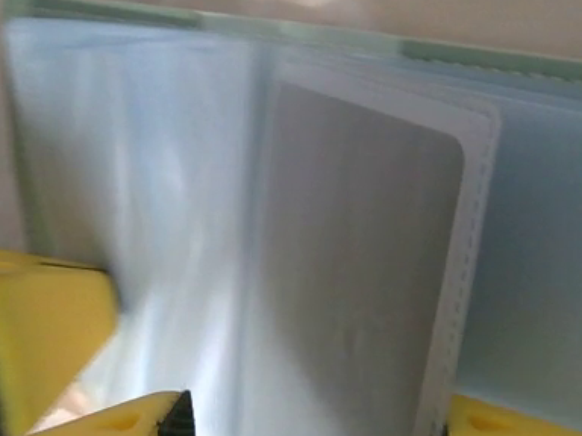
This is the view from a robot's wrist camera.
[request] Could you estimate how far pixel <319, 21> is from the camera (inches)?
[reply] Its depth is about 4.3 inches.
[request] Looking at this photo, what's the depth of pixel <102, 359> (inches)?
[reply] About 6.4 inches.
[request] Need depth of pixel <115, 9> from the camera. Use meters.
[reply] About 0.135 meters.
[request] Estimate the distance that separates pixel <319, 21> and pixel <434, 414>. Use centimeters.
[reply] My estimate is 7.0 centimeters.
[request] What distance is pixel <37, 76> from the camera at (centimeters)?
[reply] It's 15.4 centimeters away.
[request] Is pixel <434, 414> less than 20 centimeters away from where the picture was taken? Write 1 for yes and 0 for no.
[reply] 1
